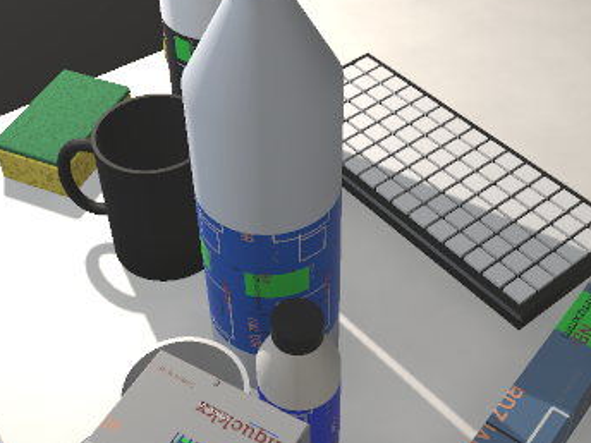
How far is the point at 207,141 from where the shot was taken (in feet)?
1.648

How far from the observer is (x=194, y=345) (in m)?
0.551

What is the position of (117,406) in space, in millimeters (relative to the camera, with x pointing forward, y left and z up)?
(403, 74, -77)

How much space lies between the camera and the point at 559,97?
0.860 metres

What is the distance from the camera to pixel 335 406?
570mm

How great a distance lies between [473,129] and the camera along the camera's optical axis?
806mm

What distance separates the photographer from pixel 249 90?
0.476m

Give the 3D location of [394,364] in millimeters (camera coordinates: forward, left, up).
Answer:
(664, -67, -98)

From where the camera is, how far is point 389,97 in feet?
2.762

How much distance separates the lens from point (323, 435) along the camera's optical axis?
57.8cm

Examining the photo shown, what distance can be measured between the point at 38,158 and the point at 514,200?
0.377 meters

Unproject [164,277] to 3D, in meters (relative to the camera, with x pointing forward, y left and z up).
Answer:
(0.715, 0.098, -0.042)

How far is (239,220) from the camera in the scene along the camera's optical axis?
0.533 meters

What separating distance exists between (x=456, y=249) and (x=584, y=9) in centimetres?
37.5
